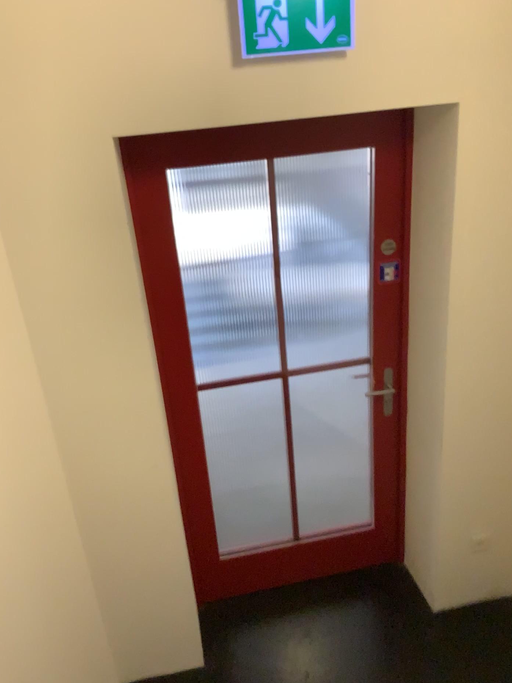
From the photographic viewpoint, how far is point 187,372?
2.36 m

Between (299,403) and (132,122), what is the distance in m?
2.40

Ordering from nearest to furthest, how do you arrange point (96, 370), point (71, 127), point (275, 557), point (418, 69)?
point (71, 127) → point (418, 69) → point (96, 370) → point (275, 557)

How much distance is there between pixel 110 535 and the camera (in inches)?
84.6

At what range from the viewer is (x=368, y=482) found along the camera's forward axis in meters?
3.42

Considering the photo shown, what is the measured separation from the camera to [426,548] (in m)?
2.54

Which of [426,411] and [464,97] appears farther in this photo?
[426,411]

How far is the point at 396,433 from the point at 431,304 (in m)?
0.70

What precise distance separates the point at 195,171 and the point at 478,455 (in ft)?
5.02

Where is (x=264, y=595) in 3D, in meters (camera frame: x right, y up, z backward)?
(0.04, -1.20, -2.80)

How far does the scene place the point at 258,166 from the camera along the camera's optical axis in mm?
2086

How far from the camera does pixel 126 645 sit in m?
2.36

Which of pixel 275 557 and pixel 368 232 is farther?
pixel 275 557

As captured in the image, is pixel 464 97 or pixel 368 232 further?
pixel 368 232

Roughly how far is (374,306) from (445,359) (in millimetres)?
376

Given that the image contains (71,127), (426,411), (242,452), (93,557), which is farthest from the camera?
(242,452)

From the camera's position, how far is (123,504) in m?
2.11

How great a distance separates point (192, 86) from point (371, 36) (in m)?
0.52

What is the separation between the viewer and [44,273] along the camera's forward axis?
175 centimetres

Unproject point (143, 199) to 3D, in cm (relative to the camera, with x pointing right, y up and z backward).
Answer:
(-39, 49, -204)

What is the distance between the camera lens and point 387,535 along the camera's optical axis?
9.35 ft

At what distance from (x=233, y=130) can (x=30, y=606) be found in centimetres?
165

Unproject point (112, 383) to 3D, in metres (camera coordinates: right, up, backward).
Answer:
(-0.46, -0.14, -1.92)
